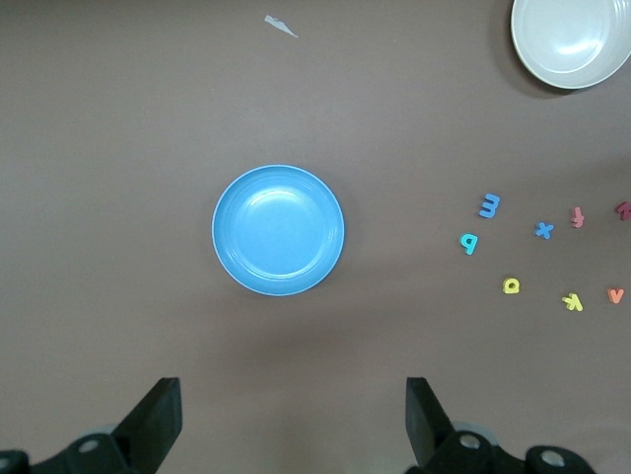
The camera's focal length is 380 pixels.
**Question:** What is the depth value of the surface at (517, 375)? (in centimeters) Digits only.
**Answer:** 65.2

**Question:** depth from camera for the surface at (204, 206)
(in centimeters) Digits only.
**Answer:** 58.6

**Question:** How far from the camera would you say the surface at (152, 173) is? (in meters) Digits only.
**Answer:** 0.575

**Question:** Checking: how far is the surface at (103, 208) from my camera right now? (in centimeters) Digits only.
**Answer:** 57.8

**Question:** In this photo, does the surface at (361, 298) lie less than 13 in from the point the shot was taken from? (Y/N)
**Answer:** N.

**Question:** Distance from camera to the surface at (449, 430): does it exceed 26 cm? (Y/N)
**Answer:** N.

